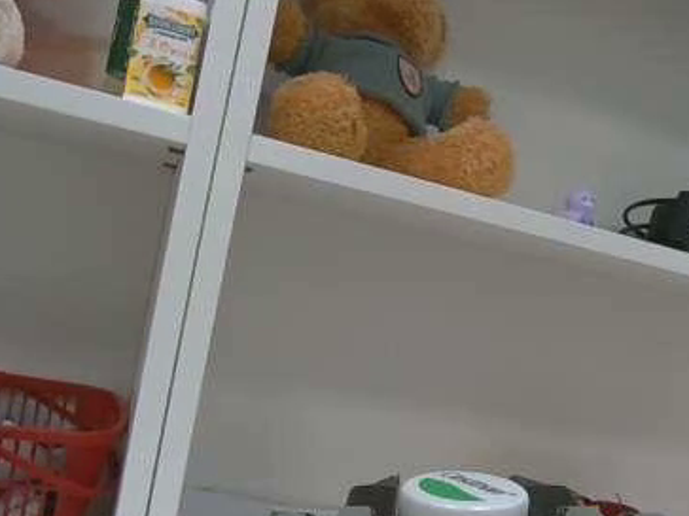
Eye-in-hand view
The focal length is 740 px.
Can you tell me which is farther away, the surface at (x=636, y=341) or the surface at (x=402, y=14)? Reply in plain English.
The surface at (x=636, y=341), it's more distant.
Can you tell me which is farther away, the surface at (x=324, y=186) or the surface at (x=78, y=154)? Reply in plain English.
The surface at (x=78, y=154), it's more distant.
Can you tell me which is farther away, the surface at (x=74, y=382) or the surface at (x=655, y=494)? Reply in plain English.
The surface at (x=655, y=494), it's more distant.
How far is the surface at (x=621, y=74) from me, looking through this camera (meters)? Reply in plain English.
About 0.841 m from the camera.
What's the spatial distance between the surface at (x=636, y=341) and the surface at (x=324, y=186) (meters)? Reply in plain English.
Around 0.508 m.
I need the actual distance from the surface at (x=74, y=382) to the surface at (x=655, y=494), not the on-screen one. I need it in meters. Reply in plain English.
~0.690 m
